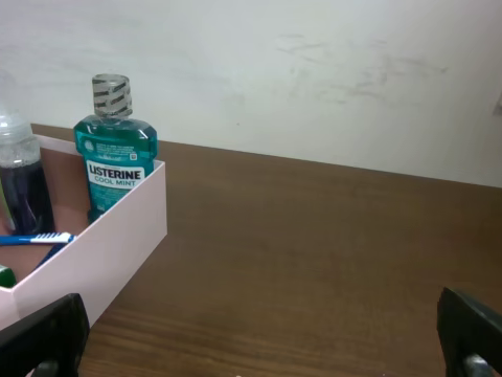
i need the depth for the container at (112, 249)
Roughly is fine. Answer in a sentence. The distance between the lens and the container at (112, 249) is 28 centimetres.
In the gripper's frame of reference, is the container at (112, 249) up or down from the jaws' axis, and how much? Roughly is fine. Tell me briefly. Shift 9 centimetres down.
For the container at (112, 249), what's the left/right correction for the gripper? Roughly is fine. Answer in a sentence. With respect to the gripper tips, the lateral displacement of the container at (112, 249) is 12 centimetres left.
